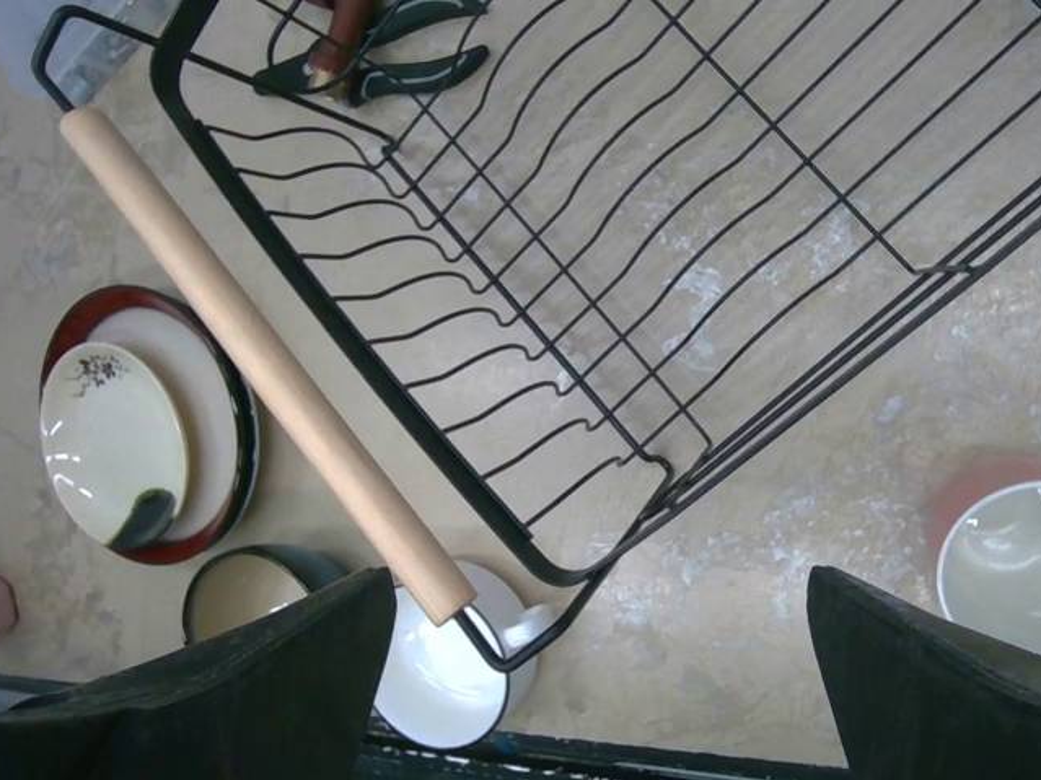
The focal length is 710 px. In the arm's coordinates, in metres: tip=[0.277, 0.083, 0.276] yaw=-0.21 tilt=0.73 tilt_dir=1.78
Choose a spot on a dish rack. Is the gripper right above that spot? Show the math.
Dish rack: pixel (611, 245)
Going straight down, the gripper lands at: (760, 429)
Gap right in the picture ≈ -0.085 m
Gap up in the picture ≈ 0.106 m
Picture right, in the arm's axes = (cos(yaw), sin(yaw)) = (cos(-0.21), sin(-0.21)) = (0.978, -0.208)
Picture up, in the arm's axes = (-sin(yaw), cos(yaw)) = (0.208, 0.978)
Move = gap right × picture right + gap up × picture up = -0.085 × (0.978, -0.208) + 0.106 × (0.208, 0.978) = (-0.061, 0.121) m
New position = tip + move = (0.277, 0.083) + (-0.061, 0.121) = (0.216, 0.204) m
Distance to move = √((-0.061)² + 0.121²) = 0.136 m
Lined up (within 0.02 m)? 0.136 ≥ 0.02, so no
